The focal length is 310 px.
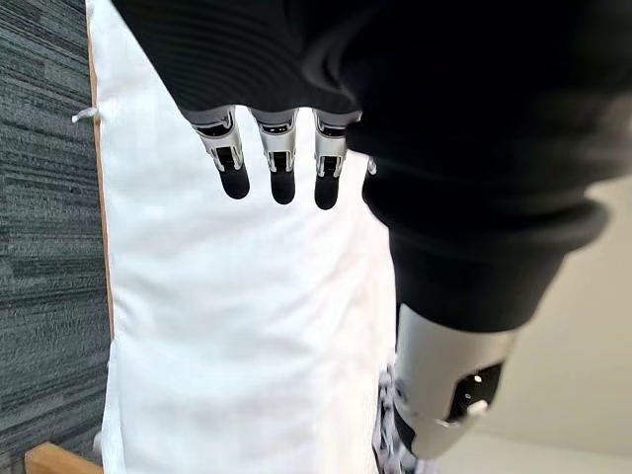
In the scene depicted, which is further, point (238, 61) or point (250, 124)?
point (250, 124)

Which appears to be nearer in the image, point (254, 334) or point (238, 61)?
point (238, 61)

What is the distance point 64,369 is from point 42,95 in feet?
1.719

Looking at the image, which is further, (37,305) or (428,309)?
(37,305)

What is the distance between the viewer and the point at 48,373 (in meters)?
0.568

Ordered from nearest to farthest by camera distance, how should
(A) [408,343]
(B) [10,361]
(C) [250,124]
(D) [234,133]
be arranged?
(A) [408,343] → (D) [234,133] → (C) [250,124] → (B) [10,361]

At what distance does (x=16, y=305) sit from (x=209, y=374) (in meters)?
0.478

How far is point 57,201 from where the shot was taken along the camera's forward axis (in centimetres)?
59.2

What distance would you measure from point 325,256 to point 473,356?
0.686 feet

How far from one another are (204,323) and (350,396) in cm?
15.6

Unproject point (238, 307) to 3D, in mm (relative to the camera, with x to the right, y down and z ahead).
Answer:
(-80, 50, 292)

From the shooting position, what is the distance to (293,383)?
11.26 inches

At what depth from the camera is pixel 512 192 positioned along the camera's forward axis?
5.1 centimetres

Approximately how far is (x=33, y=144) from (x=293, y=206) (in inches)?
23.57

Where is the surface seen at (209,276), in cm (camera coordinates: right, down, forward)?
(-10.9, 2.0, 29.6)

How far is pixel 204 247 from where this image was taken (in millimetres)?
296

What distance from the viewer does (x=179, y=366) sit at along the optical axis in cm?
30.8

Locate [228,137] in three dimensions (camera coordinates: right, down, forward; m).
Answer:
(-0.040, -0.050, 0.132)

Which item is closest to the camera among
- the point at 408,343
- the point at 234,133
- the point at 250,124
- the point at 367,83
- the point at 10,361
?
the point at 367,83

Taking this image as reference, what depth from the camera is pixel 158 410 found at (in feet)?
1.036

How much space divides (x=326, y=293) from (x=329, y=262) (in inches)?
1.14

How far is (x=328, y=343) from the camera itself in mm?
281

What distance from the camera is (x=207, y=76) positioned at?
0.077 metres
